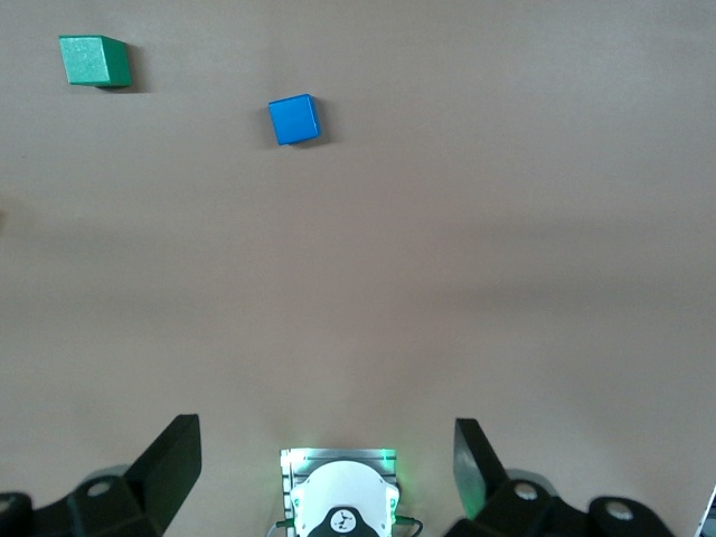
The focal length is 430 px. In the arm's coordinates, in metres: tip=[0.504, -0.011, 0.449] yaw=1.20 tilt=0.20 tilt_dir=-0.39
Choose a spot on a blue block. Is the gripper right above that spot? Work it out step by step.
Blue block: at (294, 116)
Spot straight below the gripper: (350, 211)
Offset right in the image ≈ -0.063 m
Offset up in the image ≈ 0.124 m
Image right, in the arm's axes = (cos(yaw), sin(yaw)) = (cos(1.20), sin(1.20)) = (0.362, 0.932)
Image up, in the arm's axes = (-sin(yaw), cos(yaw)) = (-0.932, 0.362)
Move = offset right · image right + offset up · image up = -0.063 · (0.362, 0.932) + 0.124 · (-0.932, 0.362) = (-0.138, -0.014) m
Target = tip + move = (0.504, -0.011) + (-0.138, -0.014) = (0.366, -0.025) m
Length of the move = √((-0.138)² + (-0.014)²) = 0.139 m
Lined up (within 0.02 m)? 0.139 ≥ 0.02, so no
